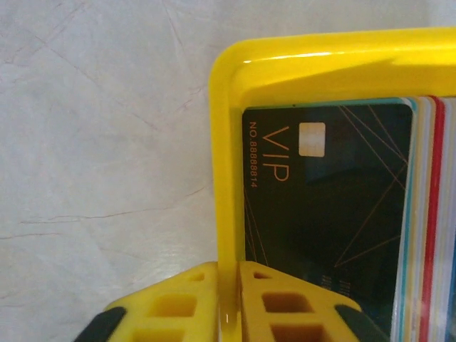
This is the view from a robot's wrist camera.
* **the yellow tray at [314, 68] L/R of the gripper:** right
* **remaining end effector advance to the yellow tray (cm):** 4.2
